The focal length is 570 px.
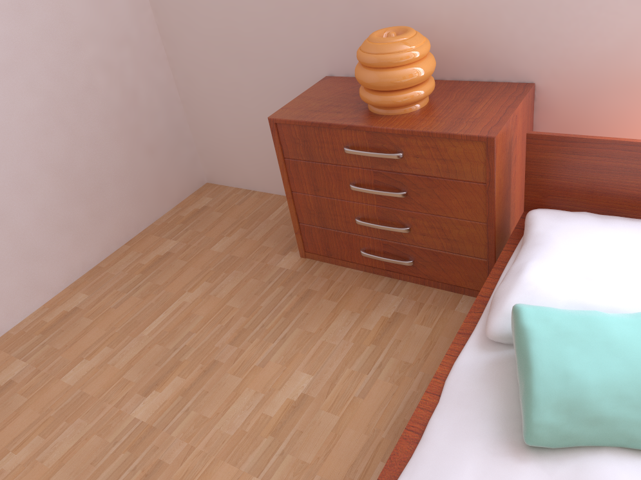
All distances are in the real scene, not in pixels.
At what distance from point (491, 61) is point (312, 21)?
70 cm

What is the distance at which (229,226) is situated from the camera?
8.76 feet

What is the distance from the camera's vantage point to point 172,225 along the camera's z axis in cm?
277

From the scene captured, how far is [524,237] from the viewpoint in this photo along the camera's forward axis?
5.36 ft

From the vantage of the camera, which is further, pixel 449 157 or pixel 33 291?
pixel 33 291

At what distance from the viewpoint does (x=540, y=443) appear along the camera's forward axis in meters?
1.10

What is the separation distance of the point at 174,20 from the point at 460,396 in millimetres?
2090

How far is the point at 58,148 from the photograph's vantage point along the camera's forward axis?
233cm

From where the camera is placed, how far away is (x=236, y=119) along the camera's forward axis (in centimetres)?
270

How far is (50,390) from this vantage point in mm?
1969

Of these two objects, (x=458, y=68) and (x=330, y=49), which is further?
(x=330, y=49)

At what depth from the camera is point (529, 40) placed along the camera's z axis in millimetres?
1812

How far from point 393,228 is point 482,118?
1.58ft

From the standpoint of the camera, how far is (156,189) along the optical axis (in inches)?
111

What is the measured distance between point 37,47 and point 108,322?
109cm

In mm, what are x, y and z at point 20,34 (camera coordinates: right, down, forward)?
(-1115, -766, 2126)

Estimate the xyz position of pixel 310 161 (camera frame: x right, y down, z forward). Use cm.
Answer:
(-4, -28, 205)

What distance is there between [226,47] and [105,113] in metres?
0.60

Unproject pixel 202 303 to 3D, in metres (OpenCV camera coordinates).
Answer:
(-0.46, 0.25, 2.22)

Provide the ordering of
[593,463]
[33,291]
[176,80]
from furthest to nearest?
[176,80] > [33,291] > [593,463]

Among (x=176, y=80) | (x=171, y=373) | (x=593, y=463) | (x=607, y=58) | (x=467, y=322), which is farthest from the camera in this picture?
(x=176, y=80)

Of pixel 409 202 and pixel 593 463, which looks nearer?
pixel 593 463

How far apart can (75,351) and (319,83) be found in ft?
4.49
